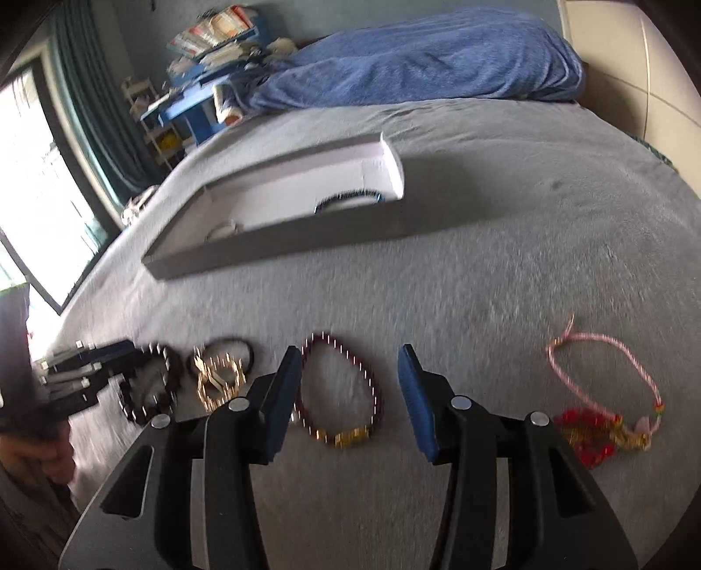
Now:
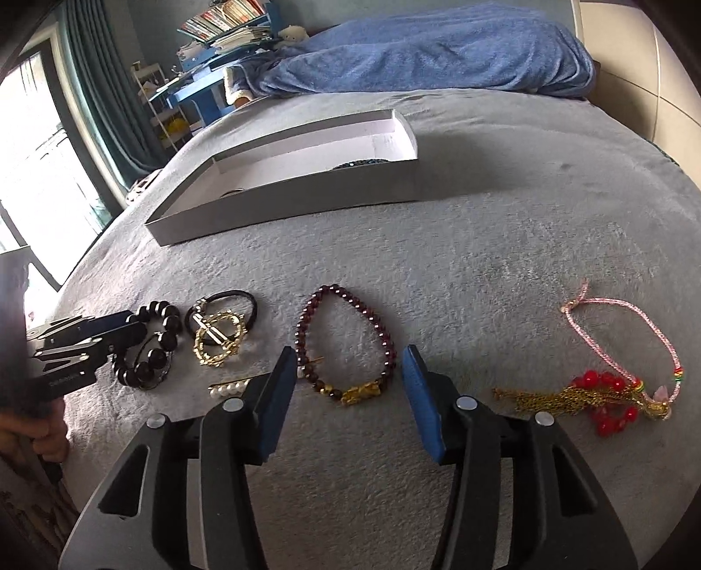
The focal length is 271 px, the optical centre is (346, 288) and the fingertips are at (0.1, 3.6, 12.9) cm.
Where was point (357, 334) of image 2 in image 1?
[348, 382]
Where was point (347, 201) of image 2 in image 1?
[337, 239]
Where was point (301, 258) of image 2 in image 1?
[294, 302]
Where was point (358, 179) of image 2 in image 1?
[347, 219]
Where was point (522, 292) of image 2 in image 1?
[507, 333]
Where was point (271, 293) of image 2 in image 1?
[266, 339]
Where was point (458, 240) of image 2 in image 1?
[445, 279]
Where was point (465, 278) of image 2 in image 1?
[451, 322]
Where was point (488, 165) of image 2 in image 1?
[477, 189]
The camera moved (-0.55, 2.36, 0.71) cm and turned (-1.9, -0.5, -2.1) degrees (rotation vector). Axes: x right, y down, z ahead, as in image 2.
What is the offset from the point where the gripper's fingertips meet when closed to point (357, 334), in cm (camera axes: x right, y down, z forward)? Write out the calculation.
In image 1: (348, 382)
Lens distortion: too large to triangulate
Depth: about 14.0 cm
Right of the camera = (x - centre x) * depth / focal length = (357 - 346) * 14.0 / 271 = 0.6 cm
Down from the camera = (y - centre y) * depth / focal length = (334 - 288) * 14.0 / 271 = 2.4 cm
From the fingertips = (right, down, depth) - fingertips = (0.6, 2.4, 14.0) - (0.1, 3.6, 12.9) = (0.5, -1.2, 1.1) cm
Between the fingers? maybe
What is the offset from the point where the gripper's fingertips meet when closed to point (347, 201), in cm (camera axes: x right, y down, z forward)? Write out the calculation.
In image 1: (337, 239)
Lens distortion: too large to triangulate
Depth: about 21.4 cm
Right of the camera: about 0.1 cm
Down from the camera: about -7.1 cm
From the fingertips = (right, down, depth) - fingertips = (0.1, -7.1, 21.4) - (0.1, 3.6, 12.9) = (0.0, -10.7, 8.5) cm
Between the fingers? no
